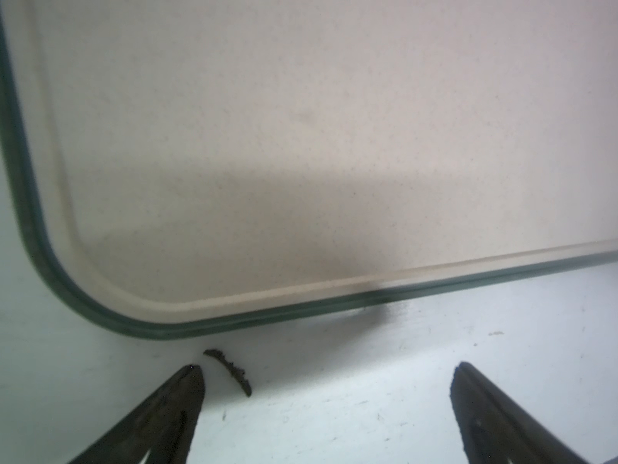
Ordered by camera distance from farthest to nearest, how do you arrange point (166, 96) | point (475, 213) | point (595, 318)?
point (595, 318)
point (475, 213)
point (166, 96)

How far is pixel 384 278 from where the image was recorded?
0.108 metres

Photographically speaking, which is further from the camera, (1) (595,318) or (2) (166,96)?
(1) (595,318)

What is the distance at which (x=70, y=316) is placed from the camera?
0.089 metres

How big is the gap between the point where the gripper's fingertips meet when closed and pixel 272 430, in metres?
0.039

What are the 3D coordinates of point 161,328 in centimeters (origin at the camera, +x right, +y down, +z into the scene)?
(-5.0, 3.1, 9.4)

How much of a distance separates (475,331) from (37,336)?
0.565ft

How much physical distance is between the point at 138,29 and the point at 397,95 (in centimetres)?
8.5

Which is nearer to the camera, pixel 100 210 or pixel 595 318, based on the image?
pixel 100 210

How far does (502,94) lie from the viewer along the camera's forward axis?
0.343 ft

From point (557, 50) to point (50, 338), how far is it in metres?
0.222

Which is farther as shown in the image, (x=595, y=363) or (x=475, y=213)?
(x=595, y=363)

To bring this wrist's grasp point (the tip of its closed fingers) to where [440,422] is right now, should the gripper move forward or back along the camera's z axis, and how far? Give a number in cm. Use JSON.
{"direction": "forward", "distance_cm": 3.5}

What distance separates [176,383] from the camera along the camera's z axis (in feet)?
0.278

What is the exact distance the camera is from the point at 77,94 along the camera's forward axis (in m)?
0.079

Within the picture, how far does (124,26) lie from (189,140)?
0.032 metres

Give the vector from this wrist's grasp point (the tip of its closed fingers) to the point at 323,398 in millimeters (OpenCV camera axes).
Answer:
(-1, 18, 17)

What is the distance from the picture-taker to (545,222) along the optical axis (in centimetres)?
12.1

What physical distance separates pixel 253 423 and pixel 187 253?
0.070 meters

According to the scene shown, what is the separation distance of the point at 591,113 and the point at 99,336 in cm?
22.6

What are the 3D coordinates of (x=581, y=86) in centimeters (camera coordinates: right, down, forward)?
(13.0, -6.5, 11.2)

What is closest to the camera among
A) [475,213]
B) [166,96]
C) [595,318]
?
[166,96]

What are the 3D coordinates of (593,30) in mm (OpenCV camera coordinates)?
(132, -88, 109)

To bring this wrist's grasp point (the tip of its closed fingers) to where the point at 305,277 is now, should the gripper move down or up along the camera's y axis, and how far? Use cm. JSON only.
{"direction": "up", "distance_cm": 3.3}

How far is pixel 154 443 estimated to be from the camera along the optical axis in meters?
0.074

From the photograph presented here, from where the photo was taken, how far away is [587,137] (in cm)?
11.8

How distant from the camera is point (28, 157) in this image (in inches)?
3.12
